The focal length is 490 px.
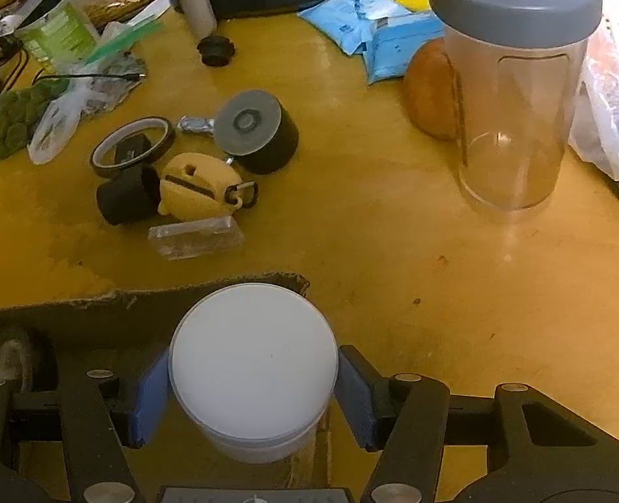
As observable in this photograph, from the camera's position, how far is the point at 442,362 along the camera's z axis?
0.914 ft

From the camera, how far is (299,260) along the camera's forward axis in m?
0.341

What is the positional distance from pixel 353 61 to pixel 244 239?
0.212 metres

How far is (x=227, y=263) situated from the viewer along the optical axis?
353 millimetres

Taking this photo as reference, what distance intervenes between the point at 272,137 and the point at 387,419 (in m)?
0.287

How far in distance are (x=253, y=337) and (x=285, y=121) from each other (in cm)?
26.3

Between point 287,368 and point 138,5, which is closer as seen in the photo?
point 287,368

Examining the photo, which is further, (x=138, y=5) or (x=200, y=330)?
(x=138, y=5)

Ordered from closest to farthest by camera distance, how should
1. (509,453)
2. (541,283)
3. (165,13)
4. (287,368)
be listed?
(509,453) < (287,368) < (541,283) < (165,13)

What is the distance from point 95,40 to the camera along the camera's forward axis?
1.926 ft

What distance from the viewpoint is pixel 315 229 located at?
1.150 feet

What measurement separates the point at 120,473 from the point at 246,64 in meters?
0.479

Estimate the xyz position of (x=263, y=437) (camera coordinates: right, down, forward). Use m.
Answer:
(-0.010, 0.046, 0.114)

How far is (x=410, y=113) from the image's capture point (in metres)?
0.365

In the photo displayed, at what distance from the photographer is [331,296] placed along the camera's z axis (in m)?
0.320

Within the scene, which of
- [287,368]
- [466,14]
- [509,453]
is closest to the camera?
[509,453]

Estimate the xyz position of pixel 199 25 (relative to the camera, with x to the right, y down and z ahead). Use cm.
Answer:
(-11.3, -23.9, 46.9)

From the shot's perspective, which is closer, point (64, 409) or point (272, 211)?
point (64, 409)

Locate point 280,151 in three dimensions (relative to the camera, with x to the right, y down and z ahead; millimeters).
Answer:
(-22, -76, 371)

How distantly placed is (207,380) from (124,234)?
1.010 ft

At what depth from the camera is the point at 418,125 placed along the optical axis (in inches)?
14.54

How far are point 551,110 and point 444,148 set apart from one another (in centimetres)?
13.7

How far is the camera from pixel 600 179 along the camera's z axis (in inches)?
12.31
